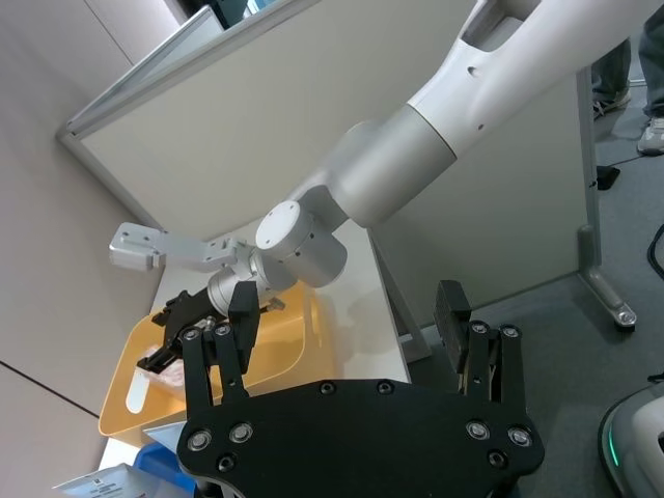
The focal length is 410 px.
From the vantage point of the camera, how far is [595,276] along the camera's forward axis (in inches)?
50.92

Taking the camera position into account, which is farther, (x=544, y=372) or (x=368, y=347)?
(x=544, y=372)

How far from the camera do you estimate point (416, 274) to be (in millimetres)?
1201

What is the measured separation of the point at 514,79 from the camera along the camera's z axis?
322 mm

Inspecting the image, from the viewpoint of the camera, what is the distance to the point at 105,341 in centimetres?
81.0

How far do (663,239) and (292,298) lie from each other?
4.790 feet

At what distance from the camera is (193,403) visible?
13.7 centimetres

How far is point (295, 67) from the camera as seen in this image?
0.789 metres

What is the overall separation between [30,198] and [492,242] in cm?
108.6

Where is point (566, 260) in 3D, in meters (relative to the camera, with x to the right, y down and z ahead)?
(0.721, 0.034, 1.240)

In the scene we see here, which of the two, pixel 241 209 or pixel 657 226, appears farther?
pixel 657 226

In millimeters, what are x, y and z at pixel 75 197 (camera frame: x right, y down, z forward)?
(-531, -109, 840)

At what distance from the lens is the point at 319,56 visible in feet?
2.562

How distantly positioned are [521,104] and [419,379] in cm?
118.6

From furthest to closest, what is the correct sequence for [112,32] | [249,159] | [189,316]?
[112,32]
[249,159]
[189,316]

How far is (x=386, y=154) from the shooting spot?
0.371 m

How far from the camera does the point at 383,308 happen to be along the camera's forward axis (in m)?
0.661

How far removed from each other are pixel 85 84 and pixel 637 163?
7.058 ft

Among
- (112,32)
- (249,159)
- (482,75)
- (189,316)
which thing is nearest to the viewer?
(482,75)

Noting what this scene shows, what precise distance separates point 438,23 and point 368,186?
559 mm

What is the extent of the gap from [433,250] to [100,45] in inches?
43.10

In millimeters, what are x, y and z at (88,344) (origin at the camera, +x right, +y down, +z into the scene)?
(-461, 181, 769)
